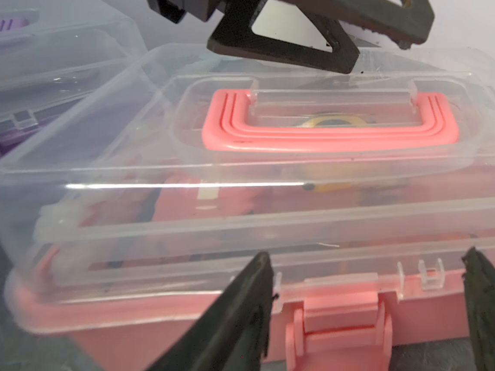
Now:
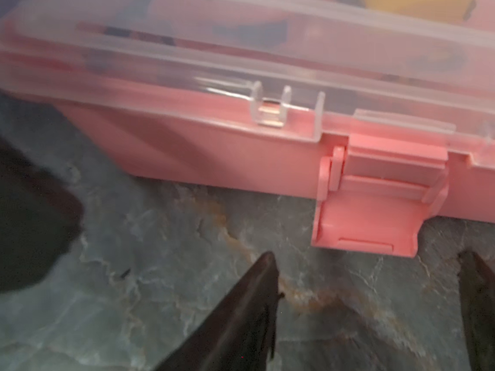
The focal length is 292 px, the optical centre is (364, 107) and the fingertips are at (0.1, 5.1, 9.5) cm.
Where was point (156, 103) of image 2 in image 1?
[157, 313]
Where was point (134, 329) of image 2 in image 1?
out of view
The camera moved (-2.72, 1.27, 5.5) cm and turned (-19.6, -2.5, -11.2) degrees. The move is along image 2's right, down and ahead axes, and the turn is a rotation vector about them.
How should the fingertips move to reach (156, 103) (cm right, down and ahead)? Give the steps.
In image 1: (157, 313)
Lens distortion: small, but non-square pixels can throw off triangulation
Estimated depth ≈ 7.9 cm
Right of the camera = (x - centre x) × depth / focal length = (156 - 364) × 7.9 / 292 = -5.6 cm
Down from the camera = (y - centre y) × depth / focal length = (103 - 107) × 7.9 / 292 = -0.1 cm
Offset = (right, down, depth) - fingertips = (-5.6, -0.1, 7.9) - (0.1, 5.1, 9.5) = (-5.7, -5.2, -1.6) cm
Between the fingers? no
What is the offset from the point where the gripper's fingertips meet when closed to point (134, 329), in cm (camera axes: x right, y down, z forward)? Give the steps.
In image 1: out of view, so can't triangulate
Estimated depth ≈ 10.9 cm
Right of the camera ≈ -8.6 cm
Down from the camera ≈ 7.8 cm
Offset = (right, down, depth) - fingertips = (-8.6, 7.8, 10.9) - (0.1, 5.1, 9.5) = (-8.7, 2.7, 1.4) cm
Between the fingers? no
